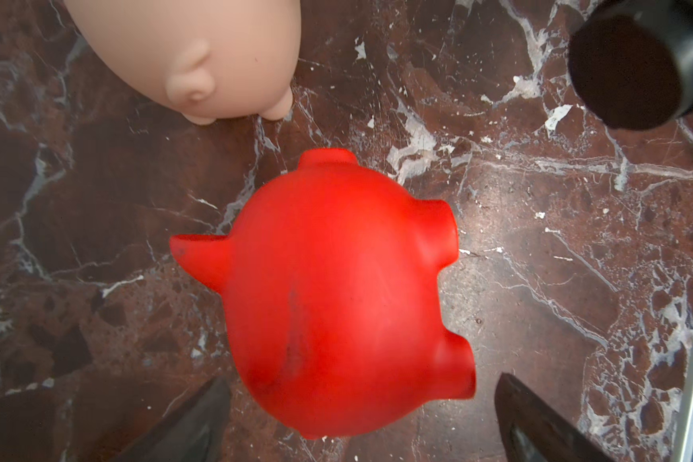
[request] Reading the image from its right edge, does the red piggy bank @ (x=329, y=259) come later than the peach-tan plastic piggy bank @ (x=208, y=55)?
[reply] no
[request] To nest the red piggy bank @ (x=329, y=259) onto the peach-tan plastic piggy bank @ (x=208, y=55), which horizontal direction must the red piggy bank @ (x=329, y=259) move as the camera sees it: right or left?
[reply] left
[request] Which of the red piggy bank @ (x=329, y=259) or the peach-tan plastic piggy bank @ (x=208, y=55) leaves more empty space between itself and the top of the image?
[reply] the red piggy bank
